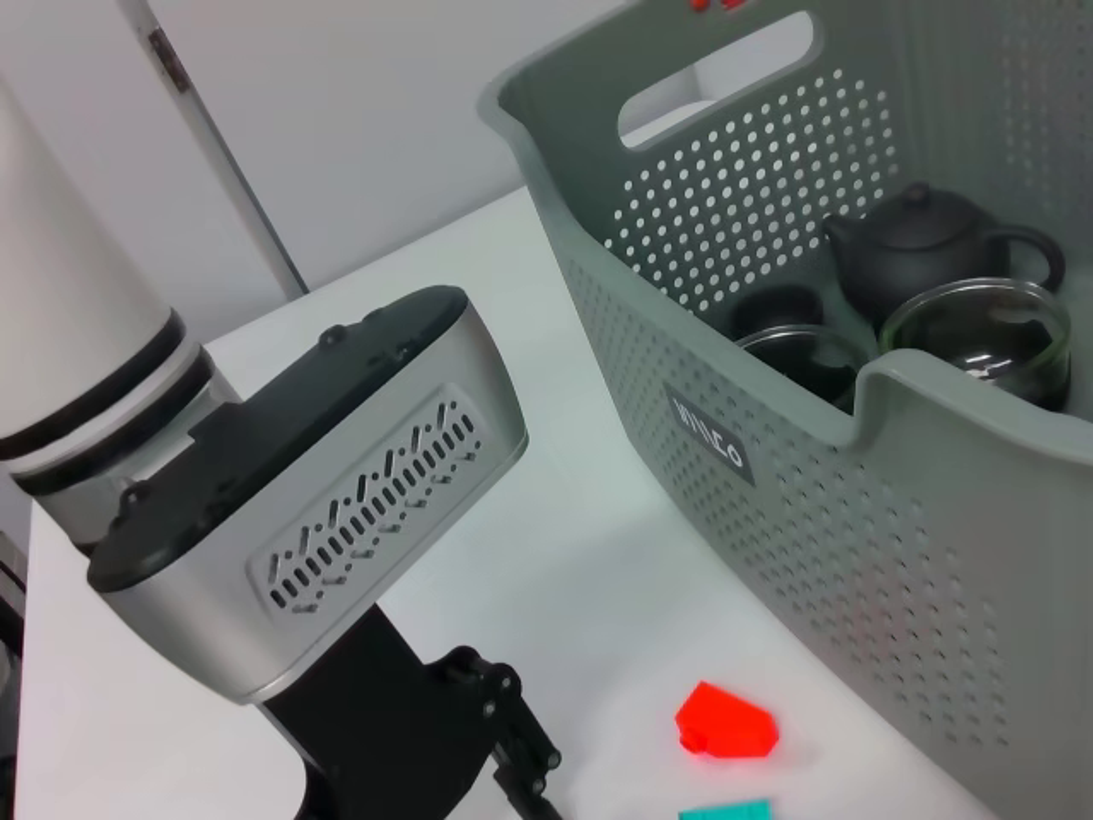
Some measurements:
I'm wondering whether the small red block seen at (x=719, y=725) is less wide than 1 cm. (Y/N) N
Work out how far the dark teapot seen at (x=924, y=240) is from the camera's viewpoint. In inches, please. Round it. 20
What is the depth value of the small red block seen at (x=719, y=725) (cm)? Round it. 38
